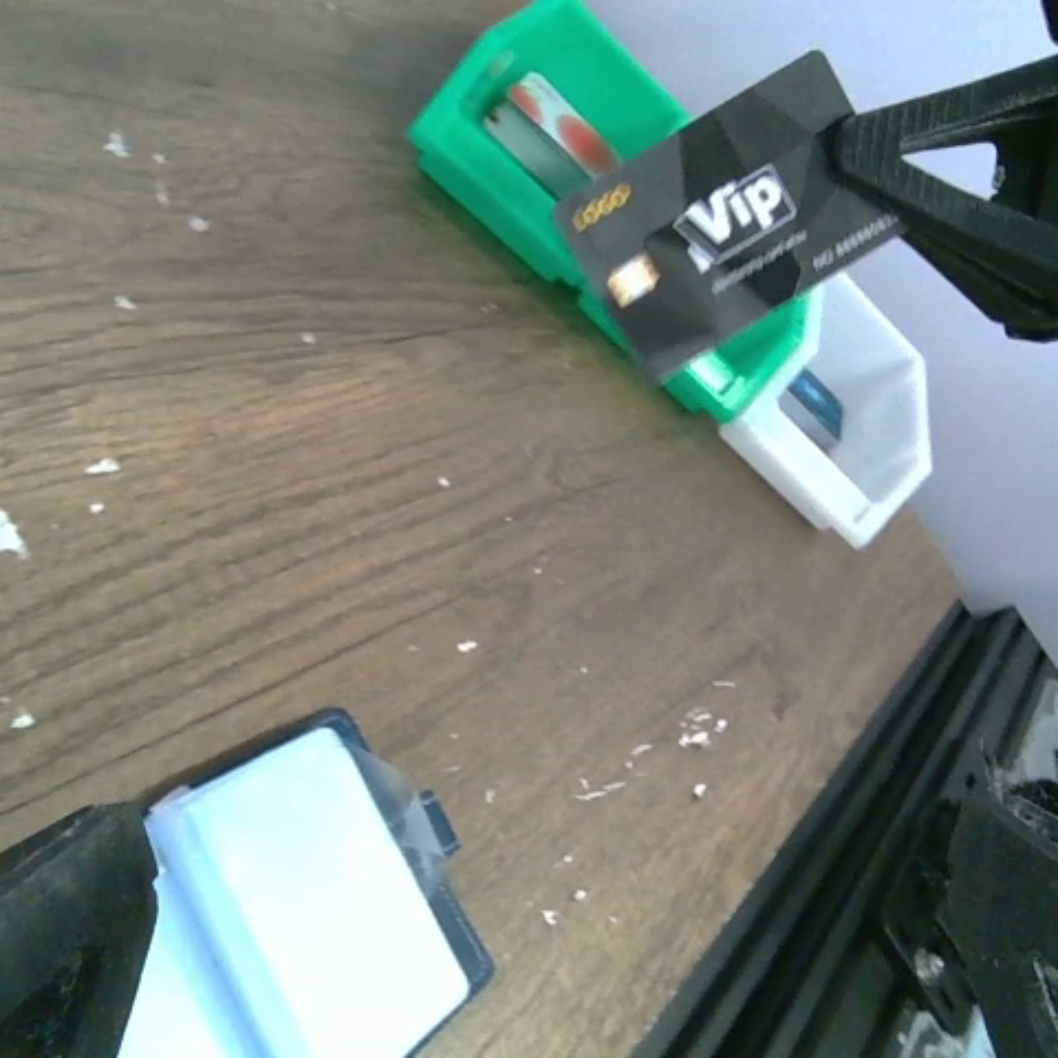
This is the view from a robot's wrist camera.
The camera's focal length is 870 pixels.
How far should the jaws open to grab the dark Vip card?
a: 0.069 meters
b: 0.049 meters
a
